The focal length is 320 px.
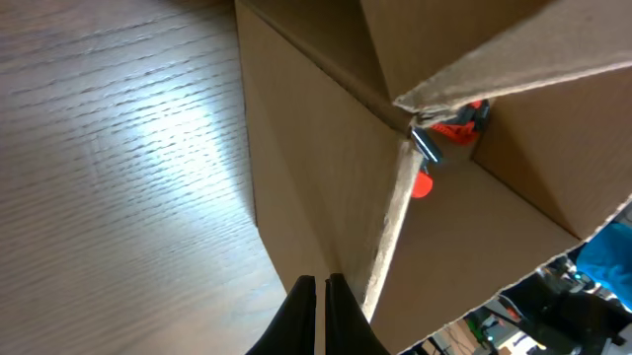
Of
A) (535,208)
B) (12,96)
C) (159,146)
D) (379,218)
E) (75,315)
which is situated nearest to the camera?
(379,218)

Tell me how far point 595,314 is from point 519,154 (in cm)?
29.5

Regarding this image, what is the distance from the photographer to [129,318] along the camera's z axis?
19.7cm

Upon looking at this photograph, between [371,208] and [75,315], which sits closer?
[371,208]

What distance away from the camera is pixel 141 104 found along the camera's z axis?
0.407 ft

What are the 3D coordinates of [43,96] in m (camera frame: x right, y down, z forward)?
(-0.093, -0.028, 0.108)

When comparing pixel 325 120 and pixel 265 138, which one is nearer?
pixel 325 120

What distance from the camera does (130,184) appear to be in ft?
0.469

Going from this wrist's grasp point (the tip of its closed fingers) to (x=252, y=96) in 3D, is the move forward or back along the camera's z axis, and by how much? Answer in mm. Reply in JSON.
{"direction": "forward", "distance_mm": 36}

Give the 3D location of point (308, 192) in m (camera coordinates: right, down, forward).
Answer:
(-0.003, 0.005, 0.106)

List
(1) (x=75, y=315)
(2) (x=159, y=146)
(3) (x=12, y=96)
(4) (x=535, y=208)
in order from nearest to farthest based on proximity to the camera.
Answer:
(3) (x=12, y=96) → (2) (x=159, y=146) → (1) (x=75, y=315) → (4) (x=535, y=208)

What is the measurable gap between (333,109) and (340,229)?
0.112 ft

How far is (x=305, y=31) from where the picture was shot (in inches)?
3.35

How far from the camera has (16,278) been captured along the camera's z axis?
14.4 cm

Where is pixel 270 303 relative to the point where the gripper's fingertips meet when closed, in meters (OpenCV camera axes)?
(-0.039, 0.072, 0.174)

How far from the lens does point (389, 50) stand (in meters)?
0.061

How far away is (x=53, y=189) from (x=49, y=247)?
0.108 feet

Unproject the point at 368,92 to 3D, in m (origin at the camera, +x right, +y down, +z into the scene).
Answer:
(0.010, -0.017, 0.065)

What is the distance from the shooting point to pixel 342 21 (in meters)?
0.086

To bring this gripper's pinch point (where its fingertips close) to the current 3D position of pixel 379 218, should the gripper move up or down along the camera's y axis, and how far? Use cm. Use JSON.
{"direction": "up", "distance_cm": 2.4}

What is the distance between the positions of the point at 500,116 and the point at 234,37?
0.594 ft

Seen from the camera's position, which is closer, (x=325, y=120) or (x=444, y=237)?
(x=325, y=120)

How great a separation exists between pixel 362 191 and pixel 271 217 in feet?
0.306

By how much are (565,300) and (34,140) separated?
0.521 m

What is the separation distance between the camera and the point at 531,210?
0.213 meters

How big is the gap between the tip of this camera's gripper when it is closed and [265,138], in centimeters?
6.6

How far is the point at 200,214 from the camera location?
17.3 centimetres
